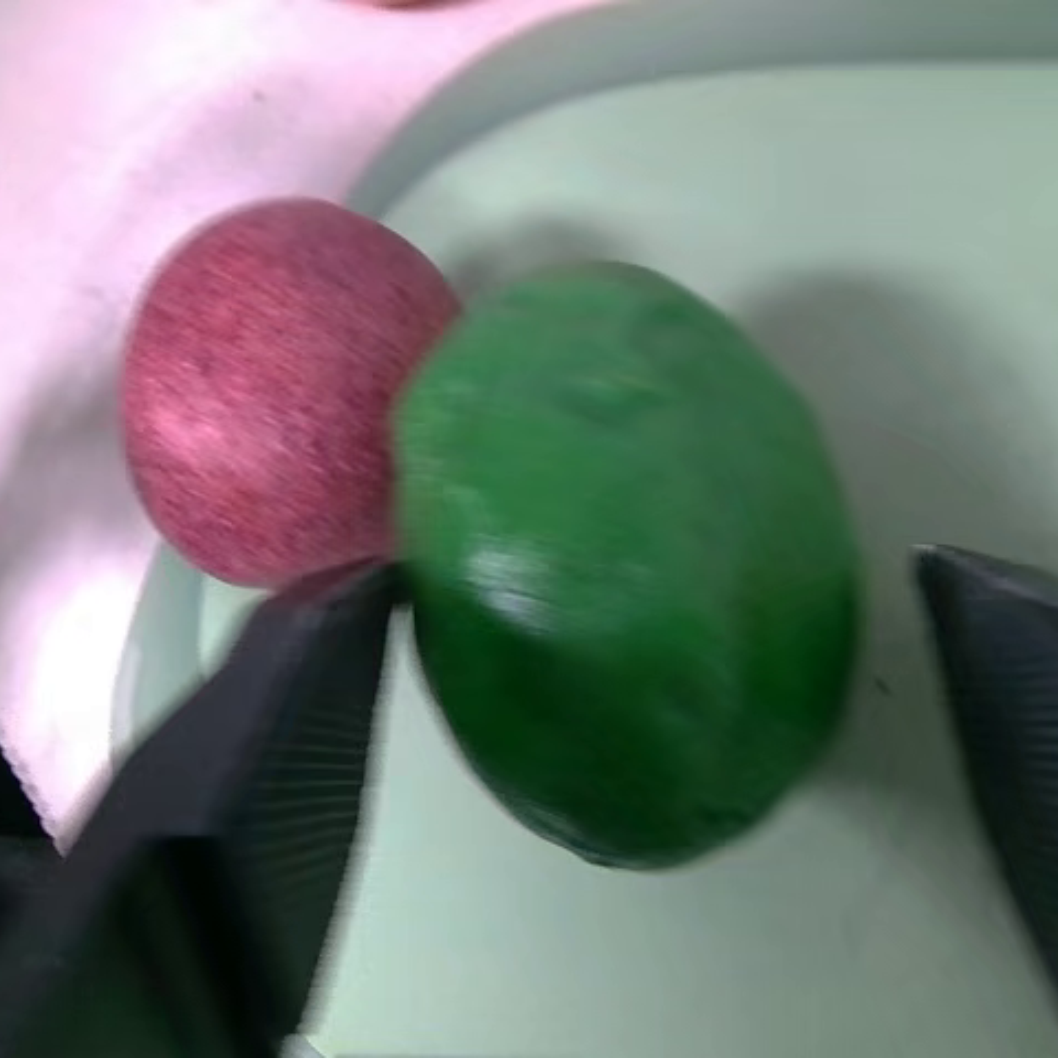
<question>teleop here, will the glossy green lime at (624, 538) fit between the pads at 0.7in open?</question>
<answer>No</answer>
